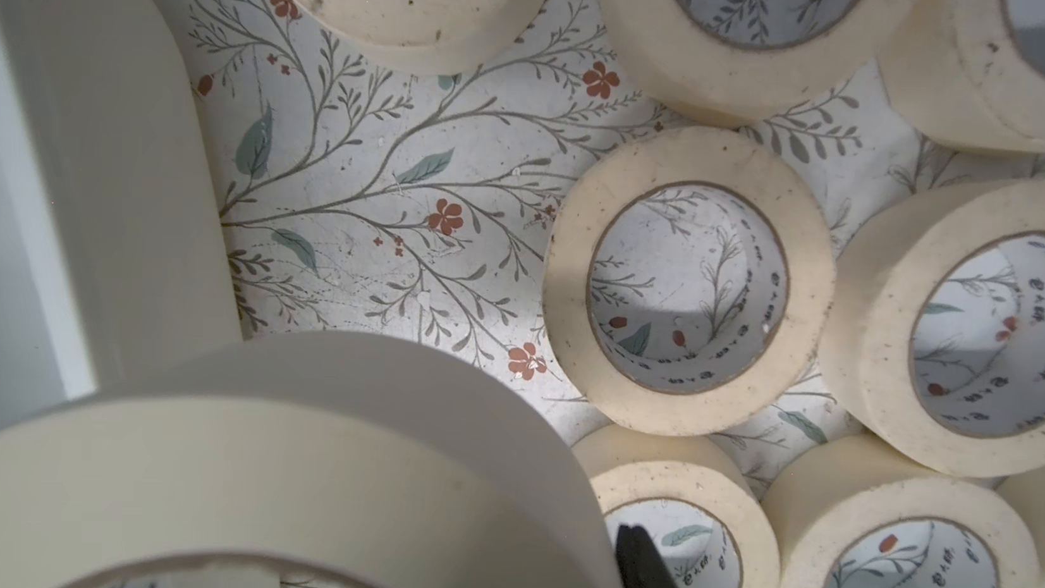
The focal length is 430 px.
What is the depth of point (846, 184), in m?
0.198
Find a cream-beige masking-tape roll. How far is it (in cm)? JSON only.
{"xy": [910, 559], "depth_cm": 23.7}
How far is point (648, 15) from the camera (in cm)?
15.2
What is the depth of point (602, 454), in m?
0.202
